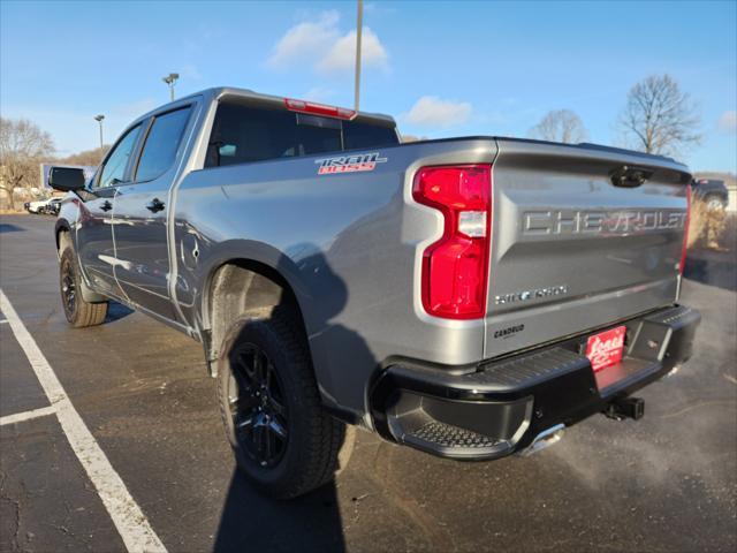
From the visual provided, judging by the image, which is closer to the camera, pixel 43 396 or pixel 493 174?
pixel 493 174

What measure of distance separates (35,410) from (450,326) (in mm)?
3166

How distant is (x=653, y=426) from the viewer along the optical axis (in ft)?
11.5

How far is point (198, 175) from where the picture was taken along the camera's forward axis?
2986mm

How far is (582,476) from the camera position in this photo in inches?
113

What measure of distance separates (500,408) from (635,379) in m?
1.04

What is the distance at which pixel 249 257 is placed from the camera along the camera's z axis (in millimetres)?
2459

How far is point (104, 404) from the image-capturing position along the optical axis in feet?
12.0

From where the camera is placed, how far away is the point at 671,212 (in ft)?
8.88

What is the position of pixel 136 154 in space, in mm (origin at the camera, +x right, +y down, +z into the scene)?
(-1748, -915, 3969)

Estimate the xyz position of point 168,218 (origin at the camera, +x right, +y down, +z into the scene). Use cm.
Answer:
(-119, -35, 314)

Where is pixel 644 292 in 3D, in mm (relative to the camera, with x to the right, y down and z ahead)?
(1382, 78, 2641)

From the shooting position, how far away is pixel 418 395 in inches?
71.7

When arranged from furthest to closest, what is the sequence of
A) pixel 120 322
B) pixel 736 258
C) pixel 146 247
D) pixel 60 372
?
pixel 736 258 > pixel 120 322 > pixel 60 372 > pixel 146 247

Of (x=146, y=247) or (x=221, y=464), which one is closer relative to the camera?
(x=221, y=464)

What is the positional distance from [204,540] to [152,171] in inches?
95.1

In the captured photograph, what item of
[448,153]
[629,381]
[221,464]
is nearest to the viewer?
[448,153]

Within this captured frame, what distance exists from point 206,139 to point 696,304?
689cm

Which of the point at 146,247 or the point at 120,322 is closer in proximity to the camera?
the point at 146,247

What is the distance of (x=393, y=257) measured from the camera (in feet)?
6.04

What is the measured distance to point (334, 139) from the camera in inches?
150

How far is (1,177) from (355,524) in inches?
1838

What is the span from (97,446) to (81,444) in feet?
0.35
